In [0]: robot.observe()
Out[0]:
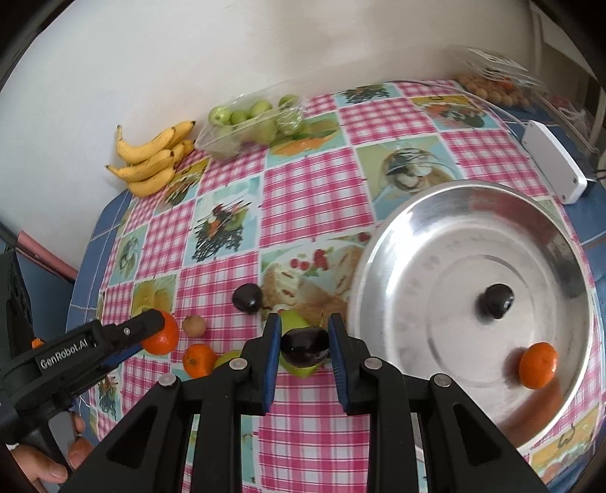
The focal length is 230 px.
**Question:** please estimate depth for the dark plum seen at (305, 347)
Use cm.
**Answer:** 11.2 centimeters.

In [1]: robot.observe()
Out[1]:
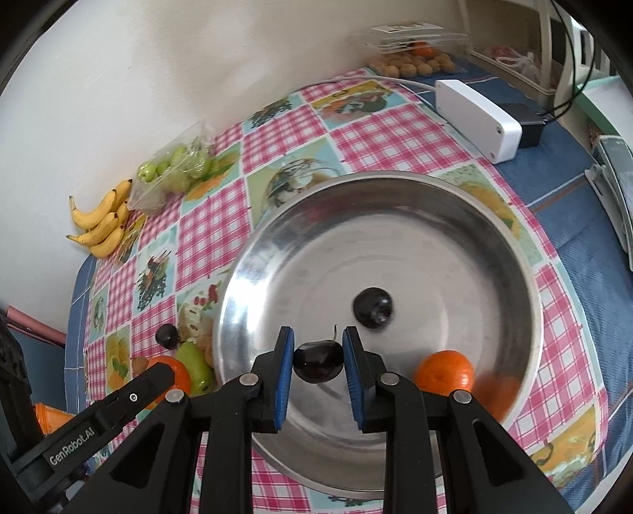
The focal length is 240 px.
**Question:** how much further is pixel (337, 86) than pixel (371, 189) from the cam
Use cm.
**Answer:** 13.8 centimeters.

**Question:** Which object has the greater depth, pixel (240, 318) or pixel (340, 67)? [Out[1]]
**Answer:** Pixel (340, 67).

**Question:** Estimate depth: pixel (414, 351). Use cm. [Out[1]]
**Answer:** 15.2 centimeters.

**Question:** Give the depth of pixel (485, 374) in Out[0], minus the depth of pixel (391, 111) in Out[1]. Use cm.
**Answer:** -12.2 centimeters.

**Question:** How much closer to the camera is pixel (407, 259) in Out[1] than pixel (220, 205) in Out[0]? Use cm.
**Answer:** 13.0 centimeters.

